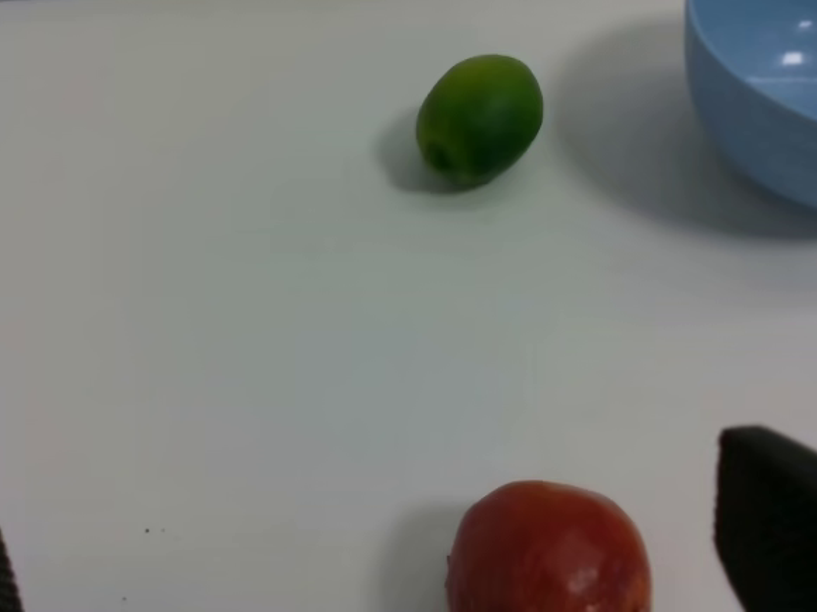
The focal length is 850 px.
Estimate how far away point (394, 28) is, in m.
0.587
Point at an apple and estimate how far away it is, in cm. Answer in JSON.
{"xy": [540, 547], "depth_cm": 29.4}
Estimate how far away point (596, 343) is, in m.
0.408
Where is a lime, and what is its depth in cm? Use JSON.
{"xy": [480, 113], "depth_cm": 44.3}
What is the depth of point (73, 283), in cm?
44.0
